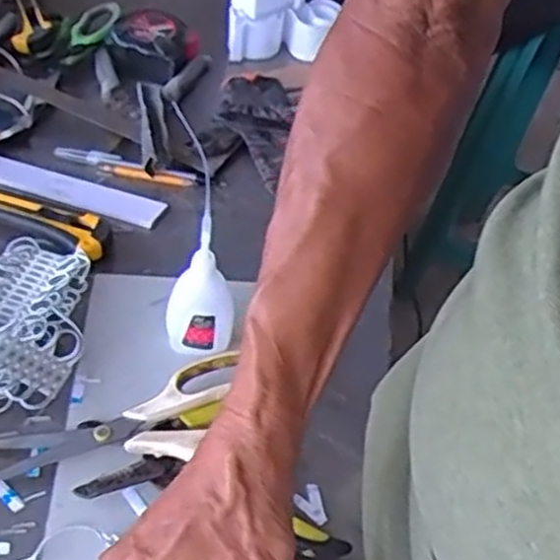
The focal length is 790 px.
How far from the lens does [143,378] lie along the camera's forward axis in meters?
0.532

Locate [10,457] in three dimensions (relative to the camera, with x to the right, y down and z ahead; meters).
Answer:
(-0.164, 0.108, 0.465)

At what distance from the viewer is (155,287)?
0.592 meters

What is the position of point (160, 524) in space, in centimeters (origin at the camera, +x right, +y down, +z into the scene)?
(-4.9, 10.0, 31.6)

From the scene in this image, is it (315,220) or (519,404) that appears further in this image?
(315,220)

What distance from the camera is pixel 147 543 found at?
31.0 centimetres

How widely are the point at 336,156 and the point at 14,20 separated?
644mm

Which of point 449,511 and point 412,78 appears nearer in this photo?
point 449,511

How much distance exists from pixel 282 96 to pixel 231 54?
10.3 centimetres

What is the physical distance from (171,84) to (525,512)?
2.112 ft

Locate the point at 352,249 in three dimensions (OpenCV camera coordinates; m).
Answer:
(0.034, -0.014, 0.376)

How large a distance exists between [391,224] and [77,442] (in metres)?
0.233

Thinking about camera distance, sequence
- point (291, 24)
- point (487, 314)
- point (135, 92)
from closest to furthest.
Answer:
point (487, 314)
point (135, 92)
point (291, 24)

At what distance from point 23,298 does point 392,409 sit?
27.5 centimetres

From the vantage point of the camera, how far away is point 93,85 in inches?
31.61

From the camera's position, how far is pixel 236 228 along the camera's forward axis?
65.7cm

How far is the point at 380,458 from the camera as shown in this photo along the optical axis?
0.424 m

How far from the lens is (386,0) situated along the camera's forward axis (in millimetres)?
386

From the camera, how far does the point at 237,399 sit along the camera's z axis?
0.347 m

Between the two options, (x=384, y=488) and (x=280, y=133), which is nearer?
(x=384, y=488)

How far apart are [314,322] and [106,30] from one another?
0.593 m

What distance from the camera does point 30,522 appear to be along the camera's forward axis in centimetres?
44.0

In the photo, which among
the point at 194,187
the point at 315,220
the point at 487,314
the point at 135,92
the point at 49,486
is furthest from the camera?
the point at 135,92
